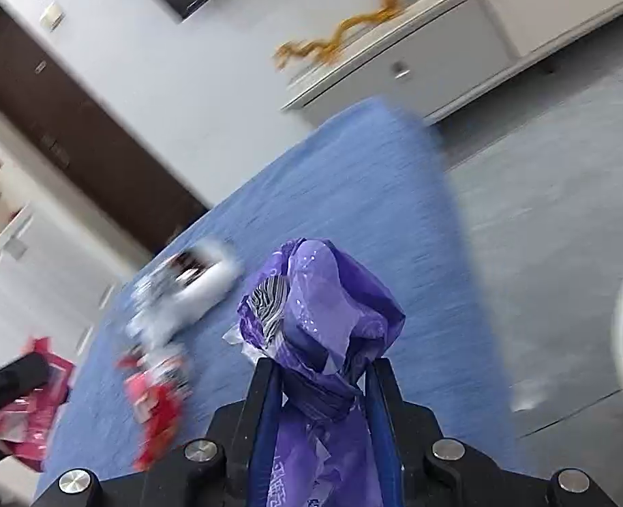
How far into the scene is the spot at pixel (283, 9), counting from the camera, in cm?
120.2
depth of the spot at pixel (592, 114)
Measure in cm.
86.0
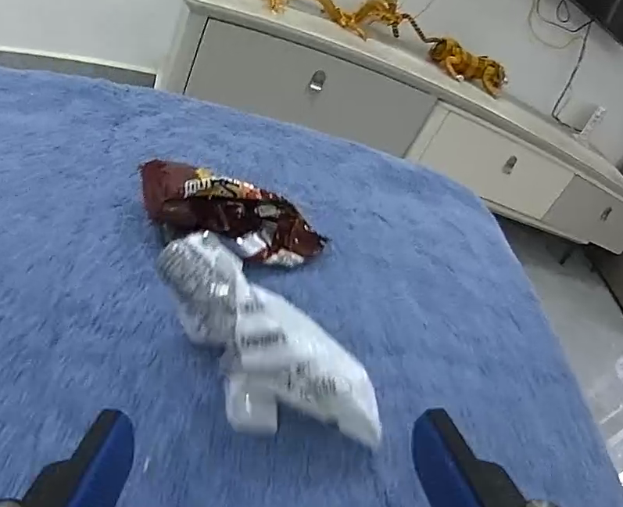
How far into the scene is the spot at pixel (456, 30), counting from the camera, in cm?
128.6
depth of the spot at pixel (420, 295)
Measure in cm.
30.6
